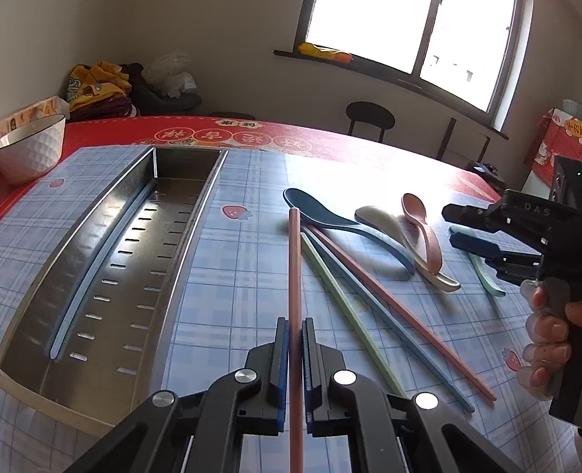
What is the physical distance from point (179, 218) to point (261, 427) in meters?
0.21

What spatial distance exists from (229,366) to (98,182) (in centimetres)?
28.1

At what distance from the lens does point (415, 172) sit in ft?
1.61

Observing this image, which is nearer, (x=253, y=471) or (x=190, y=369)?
(x=253, y=471)

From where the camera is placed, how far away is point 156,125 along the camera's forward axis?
46.4 cm

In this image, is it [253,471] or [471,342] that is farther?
[471,342]

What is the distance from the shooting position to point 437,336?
16.8 centimetres

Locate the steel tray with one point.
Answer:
(192,245)

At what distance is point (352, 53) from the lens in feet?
3.73

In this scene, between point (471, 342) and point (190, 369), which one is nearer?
point (190, 369)

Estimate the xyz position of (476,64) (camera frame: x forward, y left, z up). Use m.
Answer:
(1.126, -1.171, 1.137)

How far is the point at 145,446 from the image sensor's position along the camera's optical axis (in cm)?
4.0

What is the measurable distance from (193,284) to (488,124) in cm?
197.9

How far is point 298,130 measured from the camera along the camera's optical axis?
0.55 metres

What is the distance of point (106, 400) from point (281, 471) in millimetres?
99

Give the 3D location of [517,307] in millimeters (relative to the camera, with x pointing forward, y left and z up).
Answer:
(217, -261, -76)

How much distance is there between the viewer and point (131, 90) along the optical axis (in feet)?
2.44

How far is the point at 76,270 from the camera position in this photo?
142 millimetres
